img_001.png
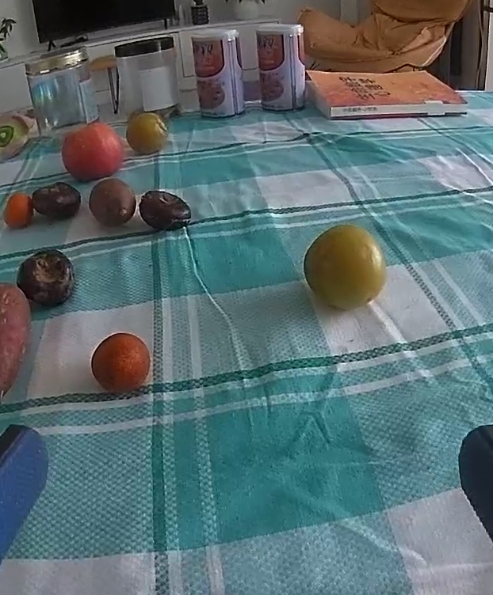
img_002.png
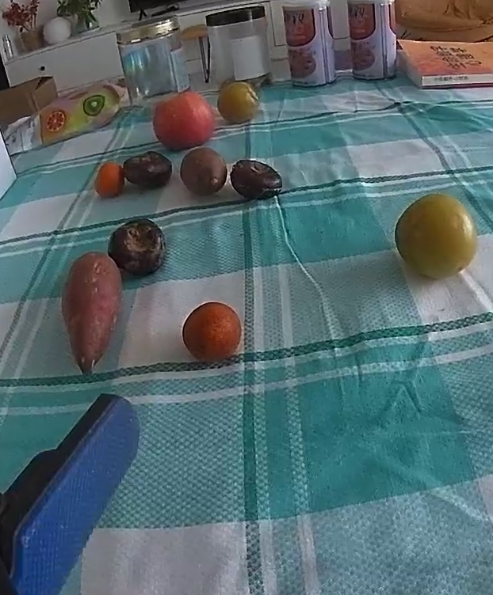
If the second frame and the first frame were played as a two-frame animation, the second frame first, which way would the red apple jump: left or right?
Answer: Left.
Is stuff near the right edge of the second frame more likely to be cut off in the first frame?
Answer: No.
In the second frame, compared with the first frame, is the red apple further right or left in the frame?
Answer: Right.
